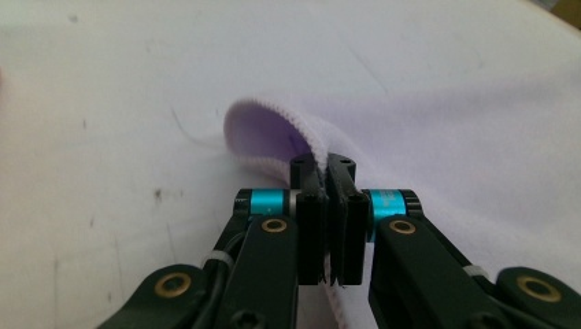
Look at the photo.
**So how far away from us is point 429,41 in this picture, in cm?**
27.7 cm.

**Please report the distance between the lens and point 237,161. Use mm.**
145 mm.

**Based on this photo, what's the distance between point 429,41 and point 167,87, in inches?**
9.3 in.

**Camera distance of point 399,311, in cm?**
6.7 cm.

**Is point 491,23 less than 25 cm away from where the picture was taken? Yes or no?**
No.

